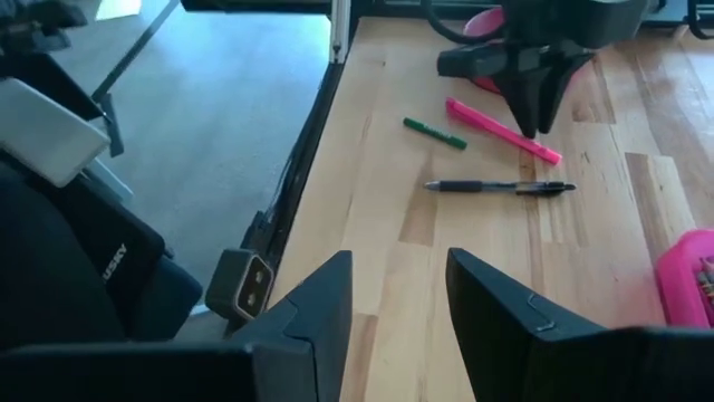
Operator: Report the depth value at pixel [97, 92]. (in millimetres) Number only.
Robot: 1658
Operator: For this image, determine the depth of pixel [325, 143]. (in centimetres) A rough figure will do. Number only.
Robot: 39
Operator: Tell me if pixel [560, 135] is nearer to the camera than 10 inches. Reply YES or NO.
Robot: NO.
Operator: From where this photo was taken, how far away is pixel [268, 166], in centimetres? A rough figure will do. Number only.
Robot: 137
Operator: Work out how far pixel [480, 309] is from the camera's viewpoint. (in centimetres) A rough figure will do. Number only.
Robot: 8
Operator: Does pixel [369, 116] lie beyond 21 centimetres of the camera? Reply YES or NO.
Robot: YES.
